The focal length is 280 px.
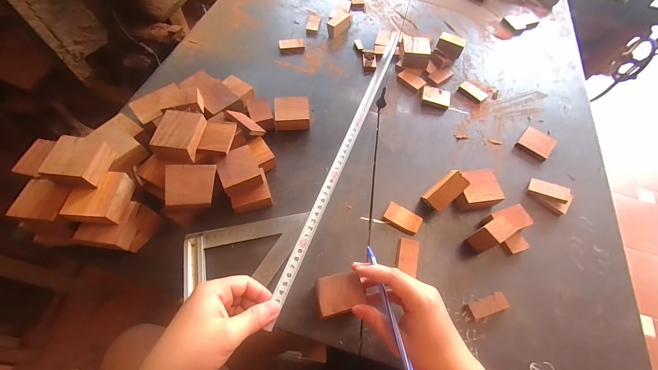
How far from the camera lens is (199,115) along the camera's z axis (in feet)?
1.35

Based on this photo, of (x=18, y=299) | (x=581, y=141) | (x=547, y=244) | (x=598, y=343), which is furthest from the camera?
(x=18, y=299)

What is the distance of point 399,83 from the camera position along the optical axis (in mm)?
585

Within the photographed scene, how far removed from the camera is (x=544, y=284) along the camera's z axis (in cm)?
40.7

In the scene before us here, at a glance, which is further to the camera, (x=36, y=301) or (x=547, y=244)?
(x=36, y=301)

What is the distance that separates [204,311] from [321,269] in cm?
17.0

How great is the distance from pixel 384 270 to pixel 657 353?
1.67 metres

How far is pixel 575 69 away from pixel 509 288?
1.841ft

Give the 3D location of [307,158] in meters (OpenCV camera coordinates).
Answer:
(-0.037, -0.046, 0.487)

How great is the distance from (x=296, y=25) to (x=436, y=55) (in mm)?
330

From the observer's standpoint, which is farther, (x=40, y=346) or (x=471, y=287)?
(x=40, y=346)

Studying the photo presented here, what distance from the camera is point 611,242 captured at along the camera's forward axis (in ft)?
1.43

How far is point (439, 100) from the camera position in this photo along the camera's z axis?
21.68 inches

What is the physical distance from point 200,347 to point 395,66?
1.959 feet

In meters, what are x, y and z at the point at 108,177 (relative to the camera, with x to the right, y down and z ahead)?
(-0.282, -0.010, 0.359)

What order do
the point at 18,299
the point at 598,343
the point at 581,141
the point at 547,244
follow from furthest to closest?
the point at 18,299
the point at 581,141
the point at 547,244
the point at 598,343

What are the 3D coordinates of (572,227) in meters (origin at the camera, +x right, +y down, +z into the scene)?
(0.390, 0.069, 0.450)

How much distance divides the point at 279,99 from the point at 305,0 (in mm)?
377

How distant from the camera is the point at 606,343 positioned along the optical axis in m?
0.36

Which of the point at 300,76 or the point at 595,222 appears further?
the point at 300,76

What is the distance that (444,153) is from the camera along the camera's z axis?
0.50 metres

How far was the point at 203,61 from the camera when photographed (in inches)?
23.10

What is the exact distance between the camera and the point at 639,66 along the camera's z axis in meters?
1.19
